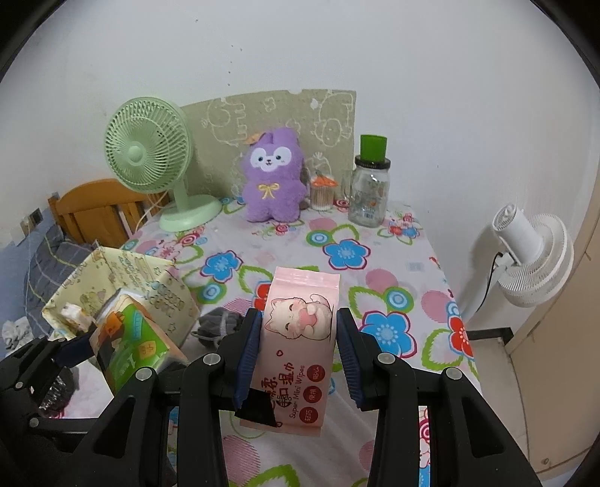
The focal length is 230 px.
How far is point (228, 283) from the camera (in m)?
0.35
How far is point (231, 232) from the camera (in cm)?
47.3
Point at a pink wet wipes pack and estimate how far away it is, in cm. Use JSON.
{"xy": [294, 360], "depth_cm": 10.6}
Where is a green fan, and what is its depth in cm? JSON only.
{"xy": [149, 149], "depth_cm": 33.1}
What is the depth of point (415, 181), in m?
0.53
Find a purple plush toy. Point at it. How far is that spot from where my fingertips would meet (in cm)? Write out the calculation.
Where the fingertips would meet: pixel (300, 320), depth ≈ 12.9 cm
Purple plush toy: pixel (273, 191), depth ≈ 46.1 cm
Forward = object depth - fingertip depth = 46.1 - 12.9 = 33.2 cm
Right of the fingertips ≈ -5.2 cm
Down from the fingertips ≈ -17.0 cm
Distance = √(forward² + right² + down²) = √(33.2² + (-5.2)² + (-17.0)²) = 37.7 cm
